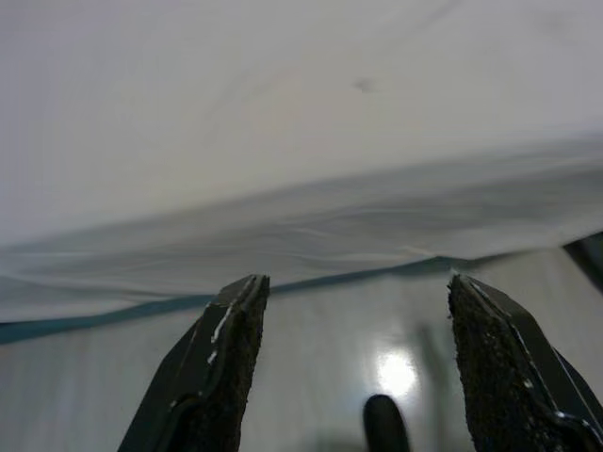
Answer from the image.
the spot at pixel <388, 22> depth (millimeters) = 369
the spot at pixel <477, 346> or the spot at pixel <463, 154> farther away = spot at pixel <463, 154>
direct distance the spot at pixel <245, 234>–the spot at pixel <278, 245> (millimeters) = 43
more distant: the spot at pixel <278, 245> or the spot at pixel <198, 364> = spot at pixel <278, 245>
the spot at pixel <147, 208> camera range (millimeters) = 332
